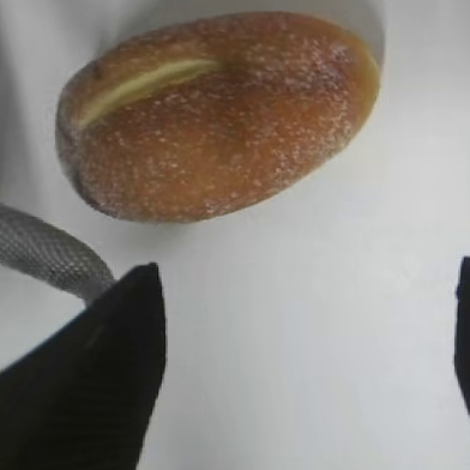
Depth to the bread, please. Along the camera's viewing axis, the bread is 17.3 centimetres out.
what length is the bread In the real world, the longest dimension of the bread is about 11.1 centimetres.
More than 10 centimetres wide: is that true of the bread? No.
